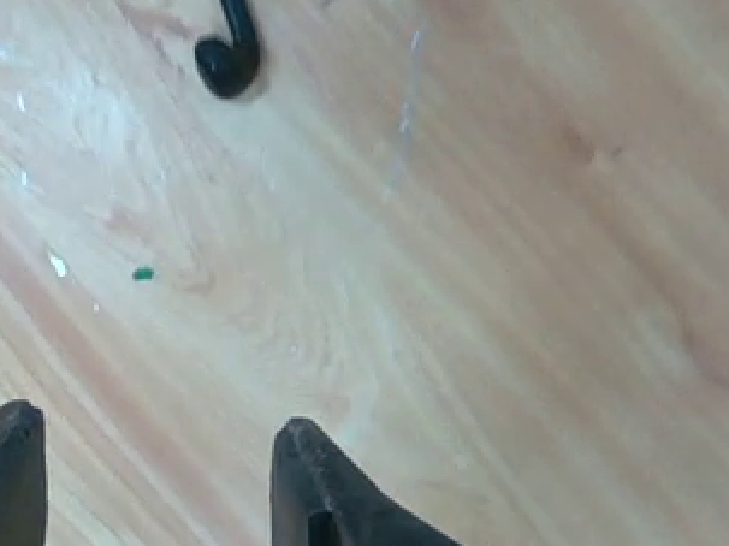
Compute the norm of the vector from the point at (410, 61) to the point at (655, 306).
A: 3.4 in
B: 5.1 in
A
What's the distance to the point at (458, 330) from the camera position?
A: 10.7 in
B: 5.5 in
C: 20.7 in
A
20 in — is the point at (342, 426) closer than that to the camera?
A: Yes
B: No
A
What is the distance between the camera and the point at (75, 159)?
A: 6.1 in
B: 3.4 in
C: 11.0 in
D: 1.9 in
C
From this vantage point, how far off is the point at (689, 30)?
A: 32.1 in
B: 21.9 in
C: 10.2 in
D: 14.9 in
C
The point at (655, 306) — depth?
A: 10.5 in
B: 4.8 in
A
